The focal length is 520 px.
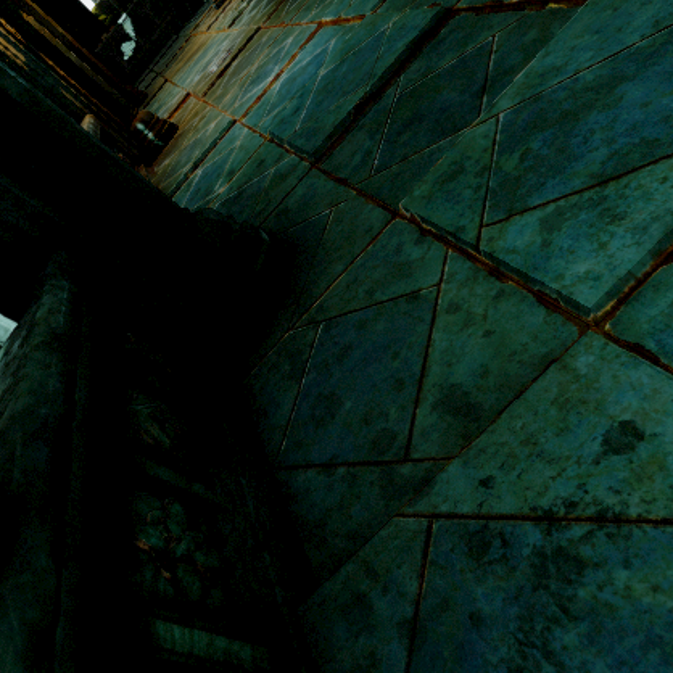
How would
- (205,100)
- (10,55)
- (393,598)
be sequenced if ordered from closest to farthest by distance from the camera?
1. (393,598)
2. (10,55)
3. (205,100)

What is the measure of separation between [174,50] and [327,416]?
11.1 meters

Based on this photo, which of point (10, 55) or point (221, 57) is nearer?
point (10, 55)

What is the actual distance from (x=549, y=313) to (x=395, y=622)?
78cm

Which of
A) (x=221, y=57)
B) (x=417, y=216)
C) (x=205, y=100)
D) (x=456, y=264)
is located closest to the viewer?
(x=456, y=264)

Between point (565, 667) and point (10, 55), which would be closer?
point (565, 667)

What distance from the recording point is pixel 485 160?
5.54 feet

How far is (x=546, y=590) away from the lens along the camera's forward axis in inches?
37.4

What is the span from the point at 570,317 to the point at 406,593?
713mm

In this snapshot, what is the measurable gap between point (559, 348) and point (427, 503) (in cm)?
46

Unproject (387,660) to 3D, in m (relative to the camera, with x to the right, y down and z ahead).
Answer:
(0.10, 0.64, 1.06)

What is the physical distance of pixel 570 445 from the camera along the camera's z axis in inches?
41.4

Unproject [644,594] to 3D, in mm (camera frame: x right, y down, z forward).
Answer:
(476, 401, 863)

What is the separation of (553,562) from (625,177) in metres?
0.91

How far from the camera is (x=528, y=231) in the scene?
141 centimetres

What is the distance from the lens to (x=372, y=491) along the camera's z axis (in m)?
1.34

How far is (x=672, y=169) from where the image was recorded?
1.23 metres

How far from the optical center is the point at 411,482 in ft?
4.21

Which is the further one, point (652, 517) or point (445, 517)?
point (445, 517)

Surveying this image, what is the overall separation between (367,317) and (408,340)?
0.71 ft

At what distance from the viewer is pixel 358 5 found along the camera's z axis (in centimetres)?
346

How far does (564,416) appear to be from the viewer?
1.09 m

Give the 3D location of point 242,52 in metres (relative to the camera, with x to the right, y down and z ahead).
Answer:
(-1.03, -3.10, 5.42)
